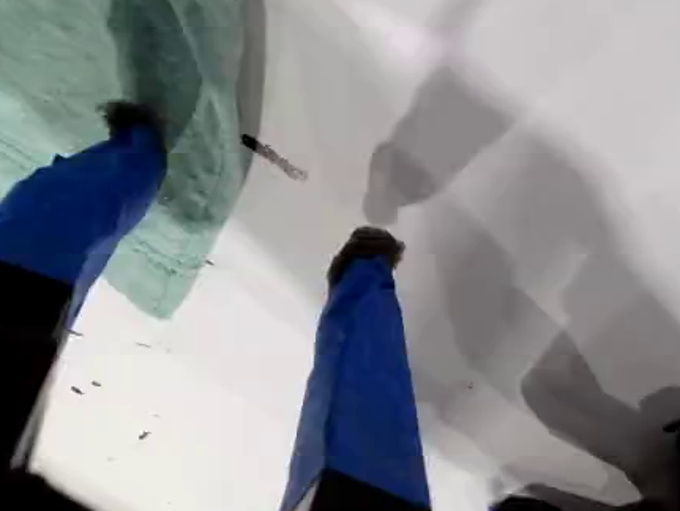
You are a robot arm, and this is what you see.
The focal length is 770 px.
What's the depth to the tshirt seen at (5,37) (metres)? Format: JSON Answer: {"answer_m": 0.167}
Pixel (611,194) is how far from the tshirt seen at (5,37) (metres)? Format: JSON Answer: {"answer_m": 0.130}
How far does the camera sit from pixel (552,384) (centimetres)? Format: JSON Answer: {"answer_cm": 19.5}
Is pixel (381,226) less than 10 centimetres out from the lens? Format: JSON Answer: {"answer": false}
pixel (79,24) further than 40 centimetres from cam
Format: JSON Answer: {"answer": false}
